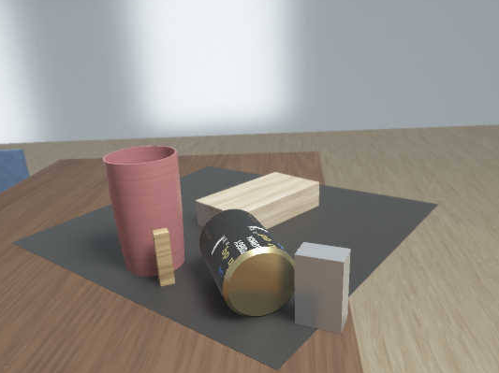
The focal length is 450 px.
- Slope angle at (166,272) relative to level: 90 deg
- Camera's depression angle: 19 deg
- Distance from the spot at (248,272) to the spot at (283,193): 250 millimetres
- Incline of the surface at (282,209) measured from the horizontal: 90 deg
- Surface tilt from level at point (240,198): 0 deg
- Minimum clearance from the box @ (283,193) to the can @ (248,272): 59 millimetres
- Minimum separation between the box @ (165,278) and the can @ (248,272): 33 millimetres
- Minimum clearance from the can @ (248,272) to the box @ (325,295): 5 millimetres
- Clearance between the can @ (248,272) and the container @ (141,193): 32 millimetres
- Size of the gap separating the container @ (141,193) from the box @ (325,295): 161 millimetres
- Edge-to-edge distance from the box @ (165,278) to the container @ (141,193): 12 millimetres
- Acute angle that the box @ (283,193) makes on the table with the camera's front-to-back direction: 46 deg
